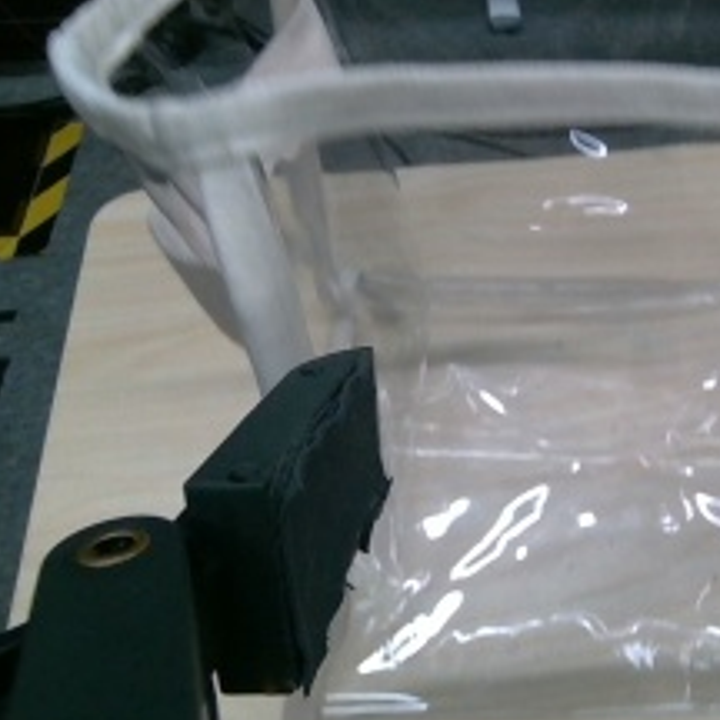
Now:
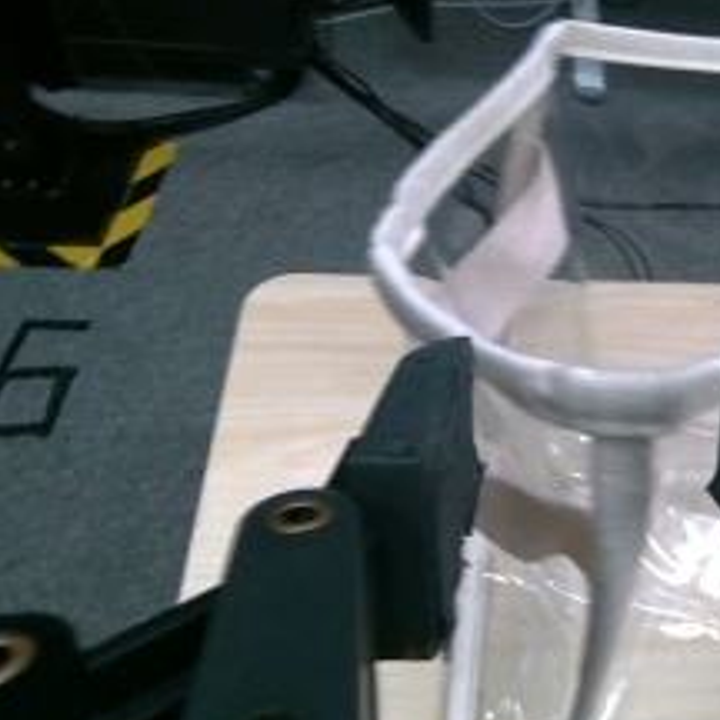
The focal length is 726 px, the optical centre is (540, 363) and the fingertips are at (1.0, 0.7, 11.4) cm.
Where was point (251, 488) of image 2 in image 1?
[104, 393]
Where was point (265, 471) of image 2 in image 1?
[118, 374]
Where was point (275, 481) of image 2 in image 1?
[128, 381]
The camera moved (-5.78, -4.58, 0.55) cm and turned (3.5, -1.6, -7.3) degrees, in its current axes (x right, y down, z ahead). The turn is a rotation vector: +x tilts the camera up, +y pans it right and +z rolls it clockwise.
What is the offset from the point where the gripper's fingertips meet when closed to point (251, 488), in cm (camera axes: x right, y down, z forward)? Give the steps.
Match in image 1: (104, 393)
Lens distortion: small
With the camera's turn undone = (104, 393) rotated by (-3.5, 1.6, 7.3) degrees = (127, 383)
Parallax in x = 127 - 251 = -124 px
Pixels from centre = 127 - 540 = -413 px
Depth = (focal length · move right - pixels from centre · move ahead) / parallax = (726 · (-5.78) - (-413) · 0.55) / (-124) = (-4196.28 - (-227.15)) / (-124) = -3969.13 / (-124) = 32.0 cm
Right of the camera = (x - centre x) · depth / focal length = (251 - 540) · 32.0 / 726 = -12.7 cm
Down from the camera = (y - centre y) · depth / focal length = (488 - 363) · 32.0 / 726 = 5.5 cm
From the fingertips = (right, down, depth) - fingertips = (-12.7, 5.5, 32.0) - (1.0, 0.7, 11.4) = (-13.7, 4.8, 20.6) cm
Between the fingers? no
